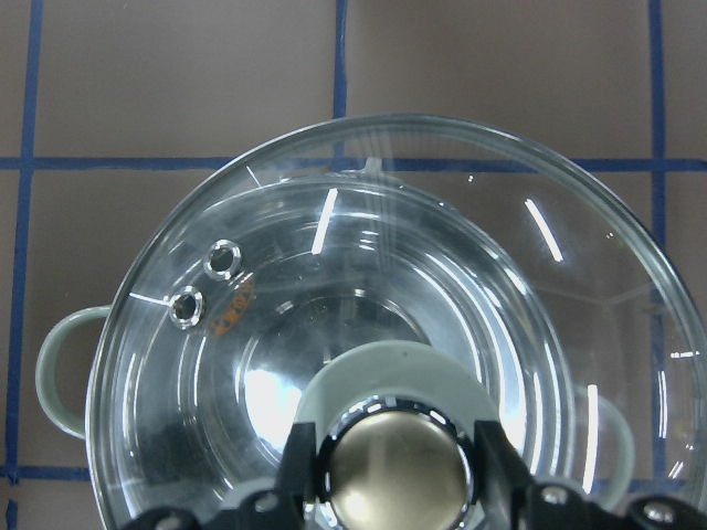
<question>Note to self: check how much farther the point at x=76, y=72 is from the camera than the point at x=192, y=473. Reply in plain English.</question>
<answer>Relative to the camera, the point at x=76, y=72 is deeper than the point at x=192, y=473 by 196mm.</answer>
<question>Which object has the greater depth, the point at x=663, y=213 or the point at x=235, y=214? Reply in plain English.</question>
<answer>When the point at x=663, y=213 and the point at x=235, y=214 are compared by camera distance, the farther is the point at x=663, y=213.</answer>
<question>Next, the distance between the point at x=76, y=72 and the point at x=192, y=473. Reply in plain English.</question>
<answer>The distance from the point at x=76, y=72 to the point at x=192, y=473 is 358mm.</answer>
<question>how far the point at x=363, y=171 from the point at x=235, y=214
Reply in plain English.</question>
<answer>A straight line from the point at x=363, y=171 to the point at x=235, y=214 would be 62mm long.</answer>
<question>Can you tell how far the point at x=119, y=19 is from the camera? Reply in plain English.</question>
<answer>The point at x=119, y=19 is at a depth of 427mm.</answer>
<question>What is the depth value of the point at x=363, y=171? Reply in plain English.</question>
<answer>The image puts the point at x=363, y=171 at a depth of 238mm.</answer>
